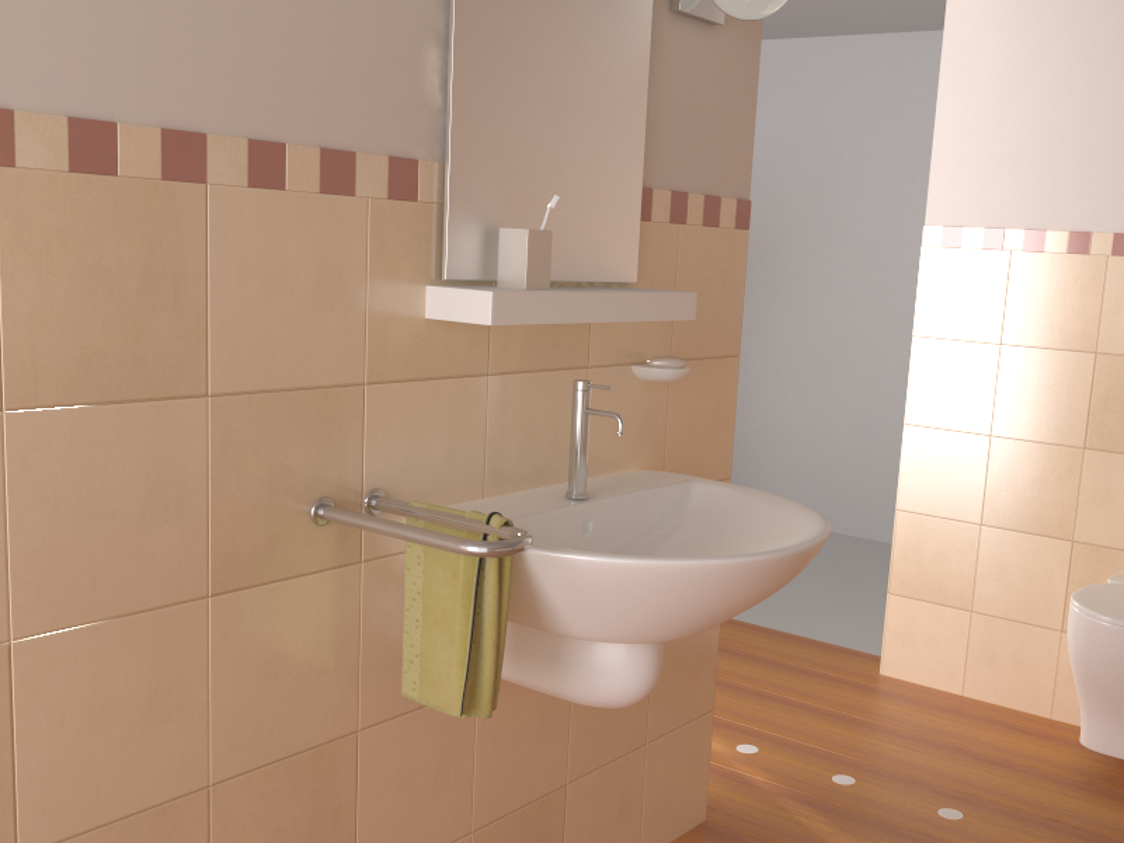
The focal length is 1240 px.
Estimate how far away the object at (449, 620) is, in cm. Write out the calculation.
Opposite edges: (461, 554), (446, 713)
Real size ≈ 23.0 cm
Size in pixels = √((461 - 446)² + (713 - 554)²) = 160 px
Depth = focal length · real size / size in pixels = 1240 · 23.0 / 160 = 178.2 cm
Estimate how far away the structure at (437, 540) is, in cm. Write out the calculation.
Opposite edges: (316, 500), (528, 544)
Real size ≈ 30.0 cm
Size in pixels = √((528 - 316)² + (544 - 500)²) = 217 px
Depth = focal length · real size / size in pixels = 1240 · 30.0 / 217 = 171.4 cm
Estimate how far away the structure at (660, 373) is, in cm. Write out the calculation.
Opposite edges: (631, 369), (689, 371)
Real size ≈ 11.0 cm
Size in pixels = √((689 - 631)² + (371 - 369)²) = 58 px
Depth = focal length · real size / size in pixels = 1240 · 11.0 / 58 = 235.2 cm
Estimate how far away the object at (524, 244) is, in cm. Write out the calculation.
Opposite edges: (554, 194), (545, 289)
Real size ≈ 14.9 cm
Size in pixels = √((554 - 545)² + (289 - 194)²) = 95 px
Depth = focal length · real size / size in pixels = 1240 · 14.9 / 95 = 194.5 cm
